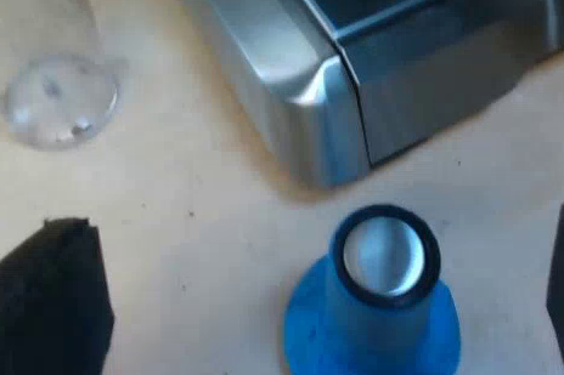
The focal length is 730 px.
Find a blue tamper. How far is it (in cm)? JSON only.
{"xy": [371, 311], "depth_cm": 15.8}
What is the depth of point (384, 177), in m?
0.25
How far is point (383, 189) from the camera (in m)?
0.25
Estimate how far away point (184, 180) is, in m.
0.25
